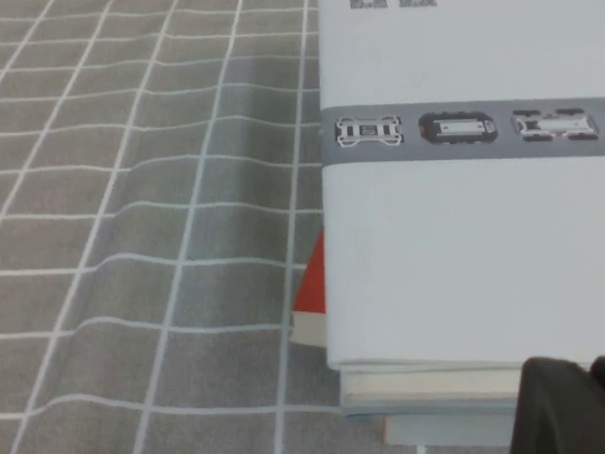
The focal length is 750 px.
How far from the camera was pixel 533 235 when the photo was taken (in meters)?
0.255

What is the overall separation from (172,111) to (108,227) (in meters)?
0.109

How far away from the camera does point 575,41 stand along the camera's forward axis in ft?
1.192

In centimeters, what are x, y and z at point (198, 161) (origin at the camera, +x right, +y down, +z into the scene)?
(-5.5, -3.5, 40.1)

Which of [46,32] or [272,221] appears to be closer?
[272,221]

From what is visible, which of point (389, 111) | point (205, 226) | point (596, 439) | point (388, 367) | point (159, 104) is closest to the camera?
point (596, 439)

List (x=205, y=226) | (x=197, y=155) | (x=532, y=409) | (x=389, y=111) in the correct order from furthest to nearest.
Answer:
(x=197, y=155) → (x=205, y=226) → (x=389, y=111) → (x=532, y=409)

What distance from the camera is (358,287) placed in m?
0.238

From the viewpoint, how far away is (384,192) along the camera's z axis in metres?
0.275

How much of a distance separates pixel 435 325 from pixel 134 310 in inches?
5.55

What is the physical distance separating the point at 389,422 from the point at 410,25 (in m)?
0.218

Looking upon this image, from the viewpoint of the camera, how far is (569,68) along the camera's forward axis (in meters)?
0.342

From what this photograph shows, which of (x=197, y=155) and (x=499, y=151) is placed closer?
(x=499, y=151)

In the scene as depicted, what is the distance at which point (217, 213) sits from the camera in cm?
36.4

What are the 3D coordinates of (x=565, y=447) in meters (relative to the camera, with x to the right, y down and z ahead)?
(0.029, 0.025, 0.084)

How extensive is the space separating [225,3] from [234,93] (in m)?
0.145

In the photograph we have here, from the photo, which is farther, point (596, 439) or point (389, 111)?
point (389, 111)

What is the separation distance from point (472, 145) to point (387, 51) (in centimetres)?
8.8

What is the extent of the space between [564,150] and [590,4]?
0.141 meters

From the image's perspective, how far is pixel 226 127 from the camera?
1.402 feet

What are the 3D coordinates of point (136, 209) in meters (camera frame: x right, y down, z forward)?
(-0.082, -0.009, 0.369)

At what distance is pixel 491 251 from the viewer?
0.819 feet

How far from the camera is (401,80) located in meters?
0.341
